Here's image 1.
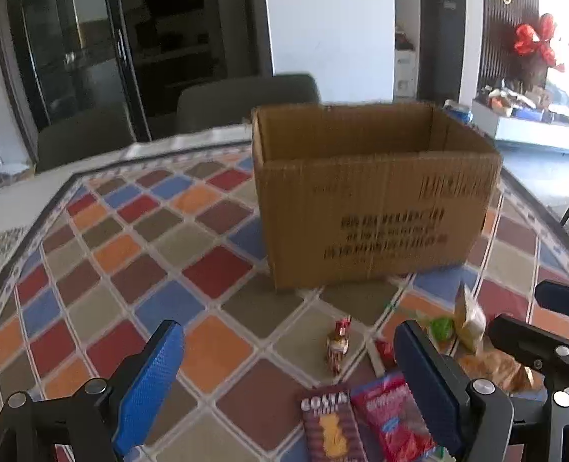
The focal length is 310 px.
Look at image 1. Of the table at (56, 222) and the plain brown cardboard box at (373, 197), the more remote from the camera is the table.
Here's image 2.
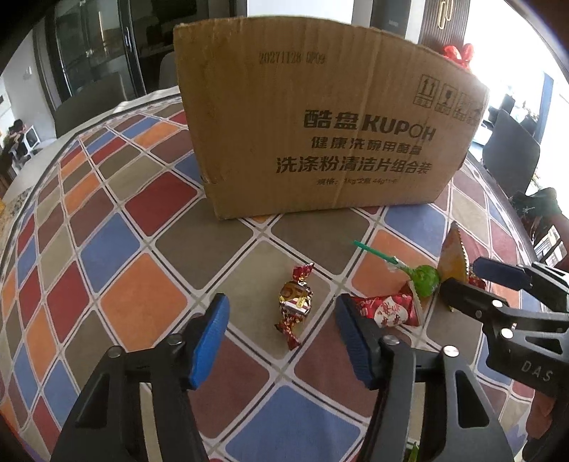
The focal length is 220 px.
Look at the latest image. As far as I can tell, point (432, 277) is 13.2 centimetres from the camera.
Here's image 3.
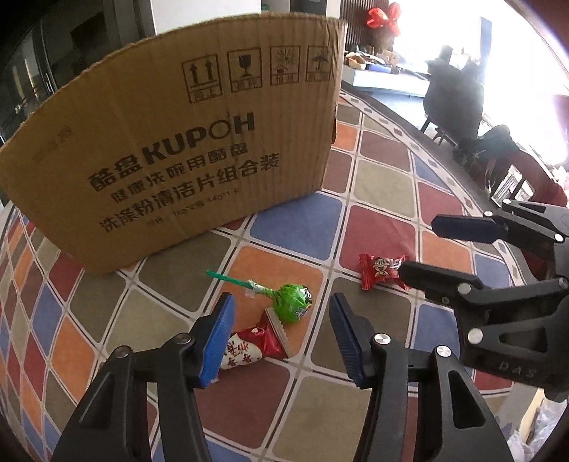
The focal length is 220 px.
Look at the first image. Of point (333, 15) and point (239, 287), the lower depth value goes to point (239, 287).
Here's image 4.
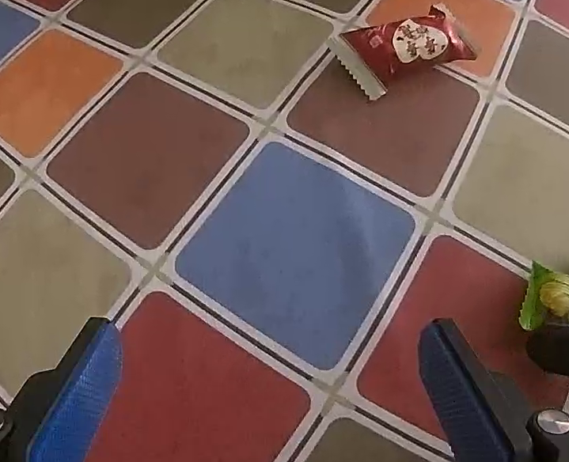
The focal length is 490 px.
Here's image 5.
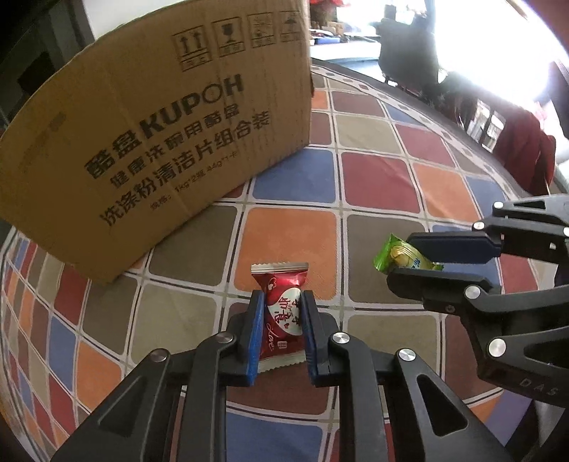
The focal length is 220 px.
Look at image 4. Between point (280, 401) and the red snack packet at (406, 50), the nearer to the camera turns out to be point (280, 401).
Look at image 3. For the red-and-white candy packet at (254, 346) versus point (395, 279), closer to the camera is the red-and-white candy packet at (254, 346).
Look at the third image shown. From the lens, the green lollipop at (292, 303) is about 12.6 centimetres away.
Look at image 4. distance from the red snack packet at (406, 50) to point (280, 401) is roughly 14.7 centimetres
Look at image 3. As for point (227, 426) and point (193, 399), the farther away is point (227, 426).
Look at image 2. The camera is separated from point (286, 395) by 11.3 centimetres.
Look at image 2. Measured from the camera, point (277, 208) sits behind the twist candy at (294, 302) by 4.4 centimetres.
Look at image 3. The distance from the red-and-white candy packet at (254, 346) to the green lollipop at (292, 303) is 3.5 centimetres.
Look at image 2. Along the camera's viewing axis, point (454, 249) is 11.9 centimetres out.
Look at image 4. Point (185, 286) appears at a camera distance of 16.7 centimetres.
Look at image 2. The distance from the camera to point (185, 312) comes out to 14.0 centimetres.
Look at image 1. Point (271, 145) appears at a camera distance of 36.5 centimetres.
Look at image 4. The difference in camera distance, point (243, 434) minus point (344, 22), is -8.0 centimetres.
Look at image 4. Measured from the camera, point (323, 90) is 20.4 centimetres away.
